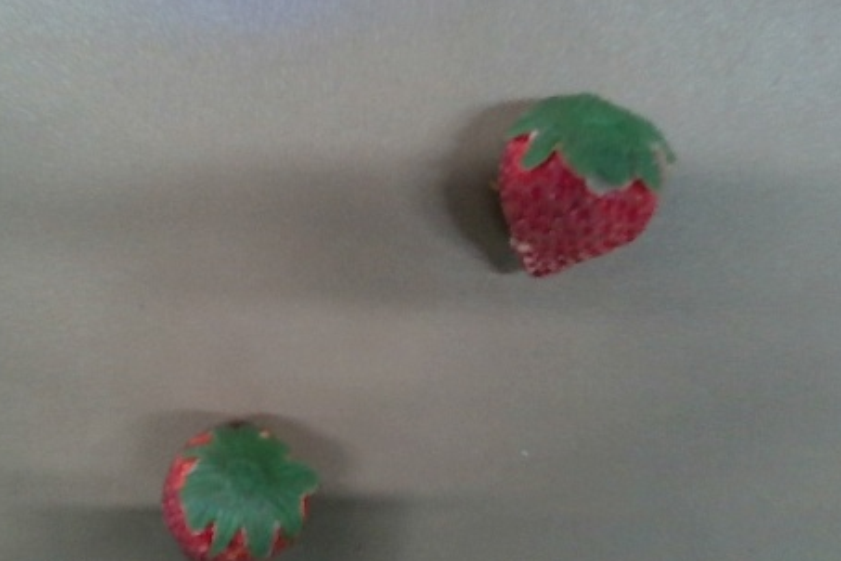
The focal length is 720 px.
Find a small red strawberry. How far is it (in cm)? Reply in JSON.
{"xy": [585, 162], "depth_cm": 12.6}
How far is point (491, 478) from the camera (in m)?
0.18
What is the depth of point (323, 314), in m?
0.16
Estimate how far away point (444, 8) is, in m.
0.14
